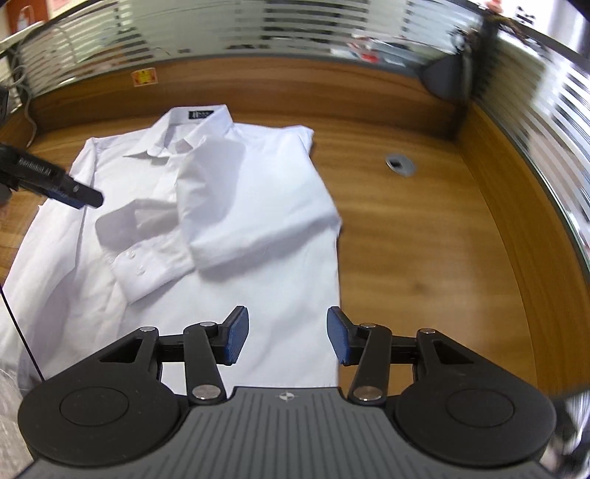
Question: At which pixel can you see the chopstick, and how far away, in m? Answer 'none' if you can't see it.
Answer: none

